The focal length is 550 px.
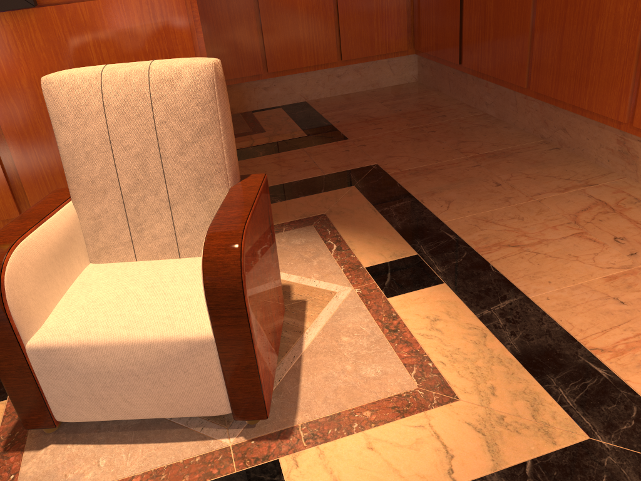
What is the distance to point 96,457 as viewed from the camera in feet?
5.19

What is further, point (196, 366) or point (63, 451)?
point (63, 451)

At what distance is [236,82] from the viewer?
4.44 metres

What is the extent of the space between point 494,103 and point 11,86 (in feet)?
9.74

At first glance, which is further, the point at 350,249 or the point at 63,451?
the point at 350,249

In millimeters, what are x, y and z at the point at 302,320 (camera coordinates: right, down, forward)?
(-68, 377, 2049)

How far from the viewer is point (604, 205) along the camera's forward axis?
8.50 ft

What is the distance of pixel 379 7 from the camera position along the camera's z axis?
449 cm

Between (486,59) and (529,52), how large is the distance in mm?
456

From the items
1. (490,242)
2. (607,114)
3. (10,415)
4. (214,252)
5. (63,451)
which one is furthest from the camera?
(607,114)

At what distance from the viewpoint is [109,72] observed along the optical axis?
165 centimetres

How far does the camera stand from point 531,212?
2.60 m

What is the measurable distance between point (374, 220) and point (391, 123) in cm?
147

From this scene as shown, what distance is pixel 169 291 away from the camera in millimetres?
1605

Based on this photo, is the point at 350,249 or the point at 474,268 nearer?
the point at 474,268

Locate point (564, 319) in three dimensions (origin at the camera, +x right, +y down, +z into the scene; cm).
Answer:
(84, 35, 191)

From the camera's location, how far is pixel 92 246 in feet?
5.96

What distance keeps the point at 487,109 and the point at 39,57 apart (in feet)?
9.63

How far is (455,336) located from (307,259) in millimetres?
779

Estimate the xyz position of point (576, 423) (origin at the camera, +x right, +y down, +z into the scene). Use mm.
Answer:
(705, 565, 1526)

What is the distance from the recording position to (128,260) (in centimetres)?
181

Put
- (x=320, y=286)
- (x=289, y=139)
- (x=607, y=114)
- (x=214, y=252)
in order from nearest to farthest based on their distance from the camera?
1. (x=214, y=252)
2. (x=320, y=286)
3. (x=607, y=114)
4. (x=289, y=139)

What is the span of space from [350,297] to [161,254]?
75 centimetres
